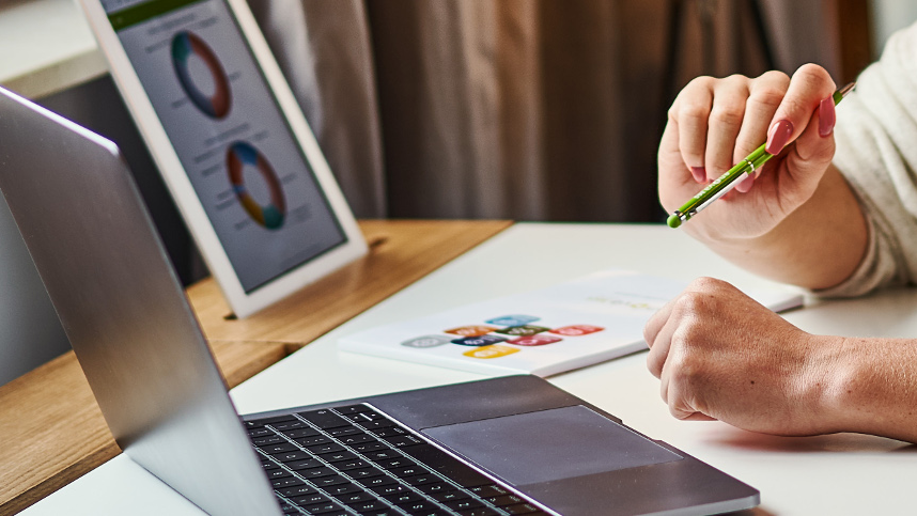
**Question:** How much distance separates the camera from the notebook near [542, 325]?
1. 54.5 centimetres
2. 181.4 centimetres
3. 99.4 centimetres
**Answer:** 3. 99.4 centimetres

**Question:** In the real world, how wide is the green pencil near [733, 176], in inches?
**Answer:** 0.3 inches

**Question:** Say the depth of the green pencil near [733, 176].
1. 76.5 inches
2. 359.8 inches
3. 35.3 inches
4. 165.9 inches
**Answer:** 3. 35.3 inches

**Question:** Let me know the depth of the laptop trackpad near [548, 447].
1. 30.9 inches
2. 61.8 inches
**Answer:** 1. 30.9 inches

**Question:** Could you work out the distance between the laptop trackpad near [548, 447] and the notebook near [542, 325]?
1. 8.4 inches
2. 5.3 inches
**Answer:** 1. 8.4 inches

